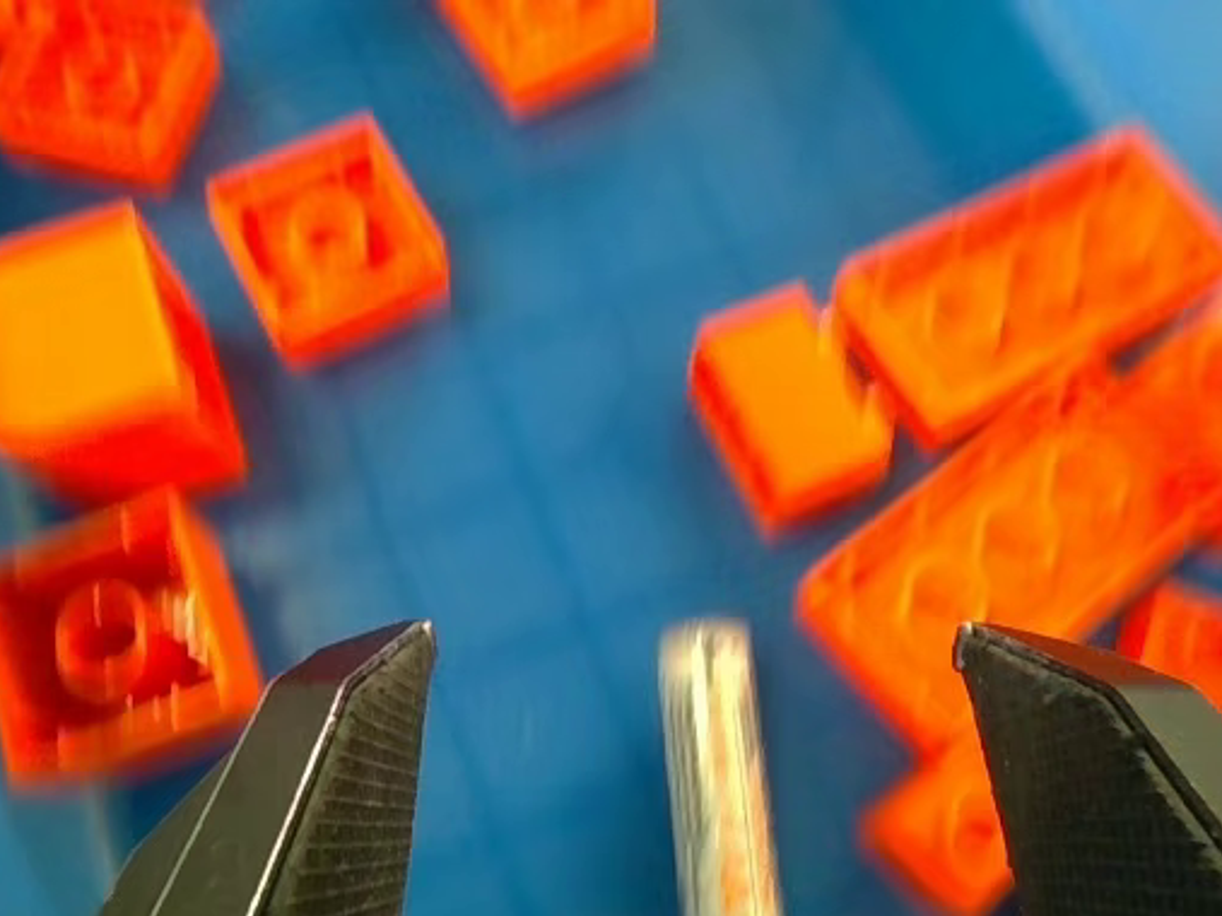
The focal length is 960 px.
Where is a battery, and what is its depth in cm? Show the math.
Pixel: (724, 832)
Edge pixels: (672, 811), (770, 801)
Size in pixels = √((770 − 672)² + (811 − 801)²) = 99 px
Real size ≈ 1.5 cm
Depth = focal length × real size ÷ size in pixels = 960 × 1.5 ÷ 99 = 14.5 cm
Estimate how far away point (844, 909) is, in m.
0.139
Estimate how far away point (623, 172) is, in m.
0.183
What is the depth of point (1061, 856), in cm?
8.2
